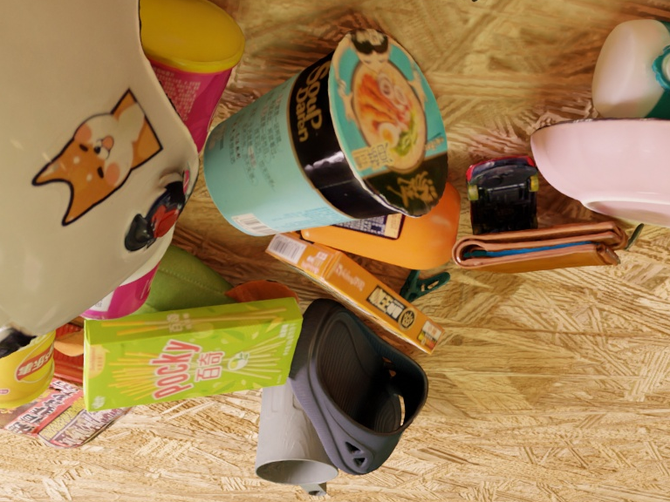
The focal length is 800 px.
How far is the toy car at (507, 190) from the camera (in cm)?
55.9
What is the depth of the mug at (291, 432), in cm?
83.9
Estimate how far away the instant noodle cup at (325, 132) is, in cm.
47.8
